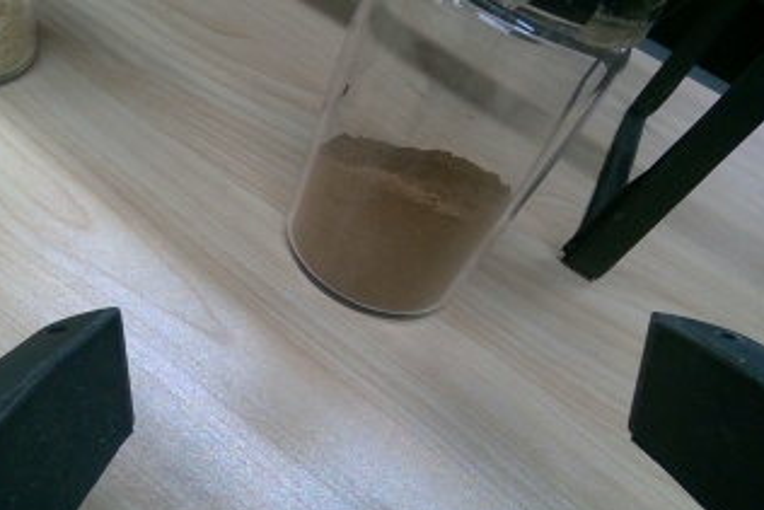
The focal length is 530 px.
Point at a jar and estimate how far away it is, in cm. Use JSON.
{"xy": [470, 80], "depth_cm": 10.3}
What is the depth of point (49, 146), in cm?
15.4
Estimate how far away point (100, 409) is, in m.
0.077
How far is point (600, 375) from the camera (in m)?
0.163
